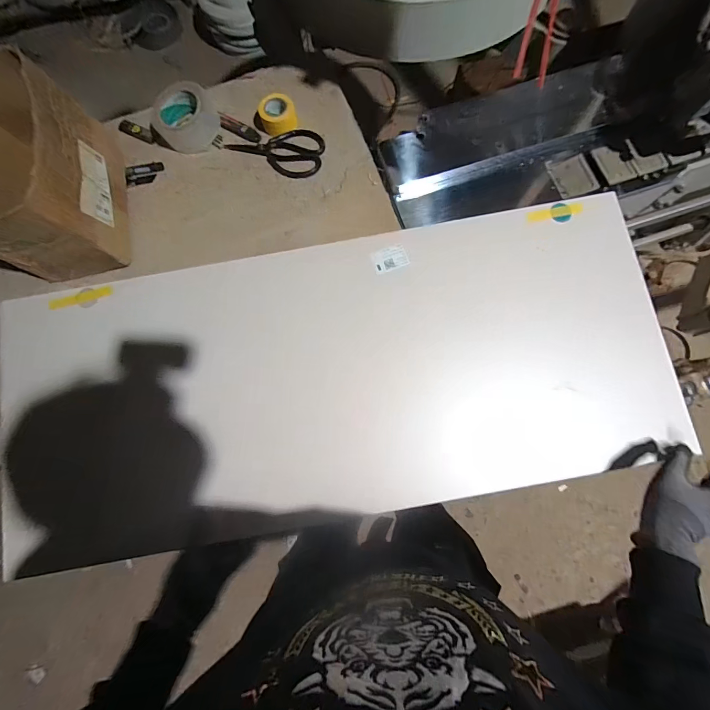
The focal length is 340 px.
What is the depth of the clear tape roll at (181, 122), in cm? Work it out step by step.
Opposite edges: (185, 81), (185, 154)
Real size parallel to the image plane ≈ 13.8 cm
Apparent size = 154 - 81 = 73 px
Depth = focal length * real size / apparent size = 340 * 13.8 / 73 = 64.3 cm
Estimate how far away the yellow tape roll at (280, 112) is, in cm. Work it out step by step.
Opposite edges: (270, 94), (284, 134)
Real size parallel to the image plane ≈ 7.9 cm
Apparent size = sqrt((284 - 270)^2 + (134 - 94)^2) = 42 px
Depth = focal length * real size / apparent size = 340 * 7.9 / 42 = 64.0 cm
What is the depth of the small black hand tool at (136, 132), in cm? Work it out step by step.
Opposite edges: (119, 123), (154, 138)
Real size parallel to the image plane ≈ 7.7 cm
Apparent size = sqrt((154 - 119)^2 + (138 - 123)^2) = 38 px
Depth = focal length * real size / apparent size = 340 * 7.7 / 38 = 68.9 cm
